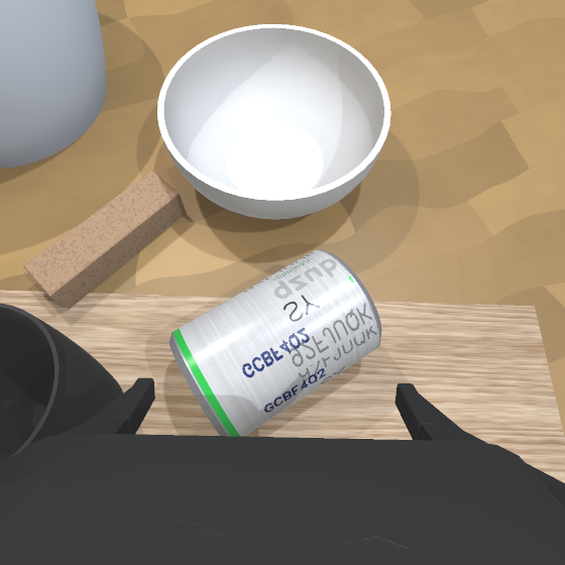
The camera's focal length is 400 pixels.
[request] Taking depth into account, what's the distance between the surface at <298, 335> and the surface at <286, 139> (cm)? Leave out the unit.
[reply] 20
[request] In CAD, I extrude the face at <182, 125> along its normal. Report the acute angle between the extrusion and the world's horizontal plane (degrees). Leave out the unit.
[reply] 24
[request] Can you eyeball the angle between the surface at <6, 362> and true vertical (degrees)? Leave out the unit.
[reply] 6
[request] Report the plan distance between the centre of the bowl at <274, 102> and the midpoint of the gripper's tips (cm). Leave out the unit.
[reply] 21
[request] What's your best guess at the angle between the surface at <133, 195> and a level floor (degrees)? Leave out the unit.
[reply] 0
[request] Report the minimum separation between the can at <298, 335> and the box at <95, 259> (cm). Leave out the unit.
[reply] 8
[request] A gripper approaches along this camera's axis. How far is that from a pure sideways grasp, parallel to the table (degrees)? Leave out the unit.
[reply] 67
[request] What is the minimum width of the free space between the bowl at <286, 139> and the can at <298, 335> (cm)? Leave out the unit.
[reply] 3
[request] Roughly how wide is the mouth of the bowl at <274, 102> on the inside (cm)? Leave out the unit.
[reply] 16
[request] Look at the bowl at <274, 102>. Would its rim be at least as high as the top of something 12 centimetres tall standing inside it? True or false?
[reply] False
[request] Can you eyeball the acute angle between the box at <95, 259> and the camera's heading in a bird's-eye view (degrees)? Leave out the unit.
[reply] 41
